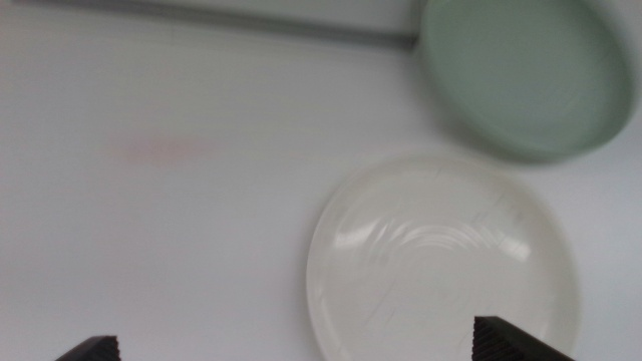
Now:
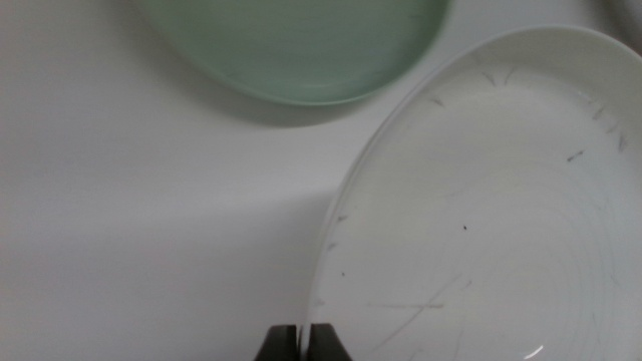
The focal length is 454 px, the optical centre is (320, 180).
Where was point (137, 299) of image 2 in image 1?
[405, 254]
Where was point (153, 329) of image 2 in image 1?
[412, 277]
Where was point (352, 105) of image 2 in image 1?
[568, 153]
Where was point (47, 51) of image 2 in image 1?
[374, 81]
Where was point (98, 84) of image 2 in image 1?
[400, 107]
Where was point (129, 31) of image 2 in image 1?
[424, 77]
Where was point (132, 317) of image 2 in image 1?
[400, 265]
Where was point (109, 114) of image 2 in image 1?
[404, 128]
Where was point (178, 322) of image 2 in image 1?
[428, 277]
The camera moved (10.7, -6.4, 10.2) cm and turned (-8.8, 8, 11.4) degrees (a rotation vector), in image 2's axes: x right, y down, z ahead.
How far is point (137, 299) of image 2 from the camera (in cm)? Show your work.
Same point in image 1: (405, 254)
Lens distortion: small
With the camera's turn undone = (405, 254) rotated by (8.8, -8, -11.4) degrees = (346, 172)
Parallax in x = 346 - 137 = 209 px
Pixels from centre = 346 - 320 = 26 px
Depth = (focal length * move right - pixels from centre * move ahead) / parallax = (454 * 10.7 - 26 * 10.2) / 209 = (4857.8 - 265.2) / 209 = 4592.6 / 209 = 22.0 cm
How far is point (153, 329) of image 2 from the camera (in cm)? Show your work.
Same point in image 1: (412, 277)
Lens distortion: small
With the camera's turn undone = (412, 277) rotated by (8.8, -8, -11.4) degrees = (356, 192)
Parallax in x = 356 - 153 = 203 px
Pixels from centre = 356 - 320 = 36 px
Depth = (focal length * move right - pixels from centre * move ahead) / parallax = (454 * 10.7 - 36 * 10.2) / 203 = (4857.8 - 367.2) / 203 = 4490.6 / 203 = 22.1 cm
